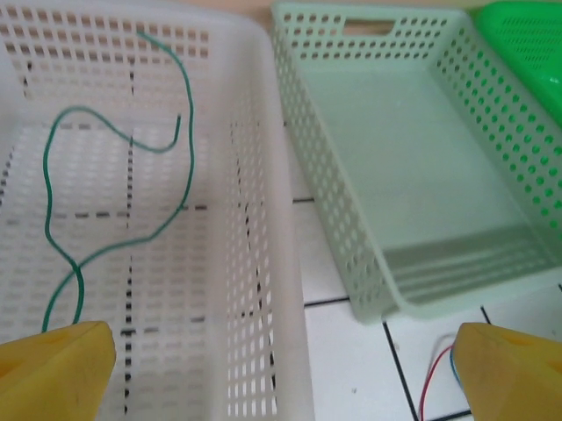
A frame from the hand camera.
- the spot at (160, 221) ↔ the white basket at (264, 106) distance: 13.1 cm.
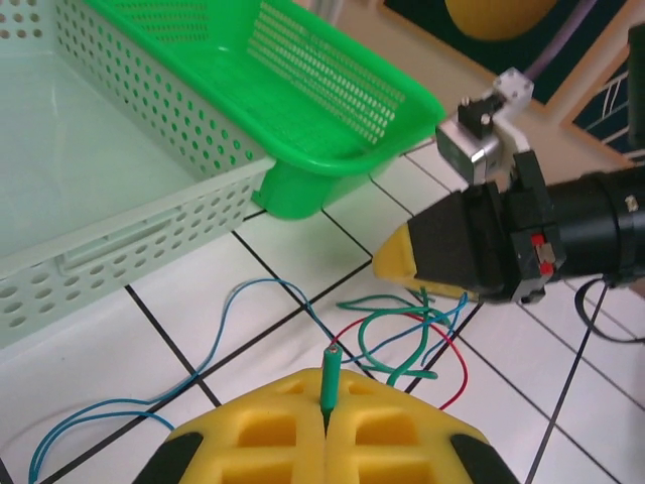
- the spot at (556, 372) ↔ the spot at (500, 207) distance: 23.5 cm.
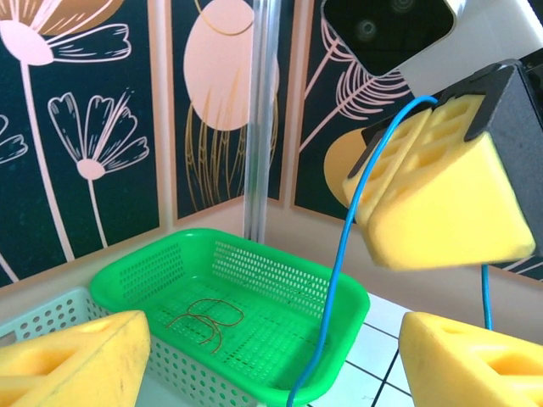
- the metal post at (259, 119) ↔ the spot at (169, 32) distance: 27.7 cm.
